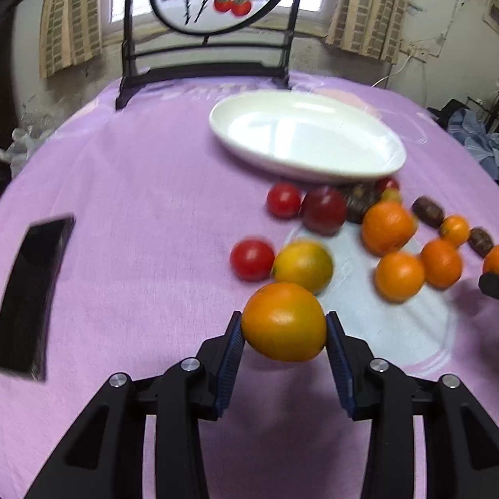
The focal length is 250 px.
- Based on the photo, is the red tomato at (252, 255) too wide to grip with fingers that open to 4 cm? Reply YES or NO.
= NO
- What camera-frame translation would place the white oval plate at (304, 136) exactly where the red tomato at (252, 255) is (left/right, up/down, forward/back)? I need it in cm. Positive means right and down and forward.
= -4.7, +16.2, -14.5
